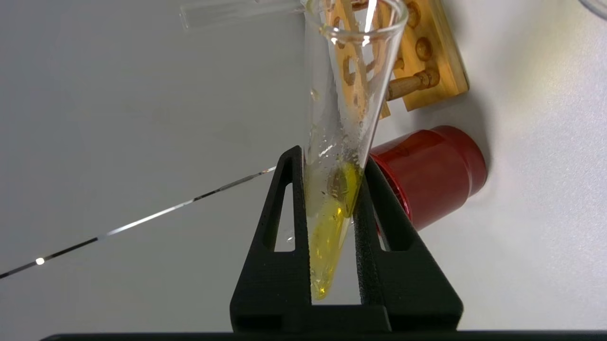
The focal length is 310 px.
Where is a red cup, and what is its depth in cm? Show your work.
Location: (430, 161)
Edges: (413, 132), (458, 207)
Span in the image = √((458 − 413)² + (207 − 132)²) = 87 px
Actual span ≈ 7.2 cm
Distance from the camera = focal length × actual span ÷ span in the image = 310 × 7.2 ÷ 87 = 25.7 cm
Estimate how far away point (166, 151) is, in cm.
38.6
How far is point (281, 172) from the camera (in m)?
0.118
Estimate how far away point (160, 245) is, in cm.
38.1
